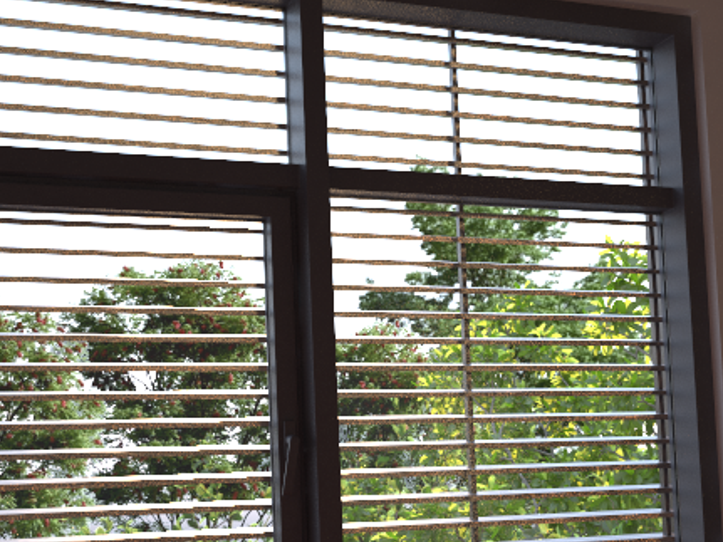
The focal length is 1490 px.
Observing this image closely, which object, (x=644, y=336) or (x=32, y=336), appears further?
(x=644, y=336)

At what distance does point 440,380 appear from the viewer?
3955 millimetres

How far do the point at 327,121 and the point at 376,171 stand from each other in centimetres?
19

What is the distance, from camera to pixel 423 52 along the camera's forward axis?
162 inches

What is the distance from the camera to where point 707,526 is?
4.00m

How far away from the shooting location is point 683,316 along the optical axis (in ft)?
13.6

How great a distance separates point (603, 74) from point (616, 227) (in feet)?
1.47

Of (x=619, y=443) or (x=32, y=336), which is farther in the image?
(x=619, y=443)

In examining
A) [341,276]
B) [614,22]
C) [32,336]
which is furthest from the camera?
[614,22]

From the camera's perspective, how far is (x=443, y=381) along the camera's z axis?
13.0 ft

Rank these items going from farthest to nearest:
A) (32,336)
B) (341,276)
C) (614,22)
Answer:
(614,22)
(341,276)
(32,336)

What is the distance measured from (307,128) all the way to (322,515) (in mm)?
973

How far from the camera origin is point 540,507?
13.1 ft

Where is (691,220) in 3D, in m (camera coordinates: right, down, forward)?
(0.93, -0.15, 4.15)

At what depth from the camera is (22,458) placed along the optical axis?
11.8 feet

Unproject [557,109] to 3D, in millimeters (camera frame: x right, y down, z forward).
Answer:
(555, -456, 4216)

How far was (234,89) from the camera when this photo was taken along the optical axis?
3917 millimetres

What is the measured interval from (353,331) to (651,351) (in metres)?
0.89

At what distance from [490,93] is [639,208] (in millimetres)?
537

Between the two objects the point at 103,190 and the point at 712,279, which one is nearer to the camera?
the point at 103,190

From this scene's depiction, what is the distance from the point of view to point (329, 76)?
13.2 feet

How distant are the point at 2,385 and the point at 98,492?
0.33 meters

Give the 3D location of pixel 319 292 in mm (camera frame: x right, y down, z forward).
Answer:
(-102, 56, 3760)
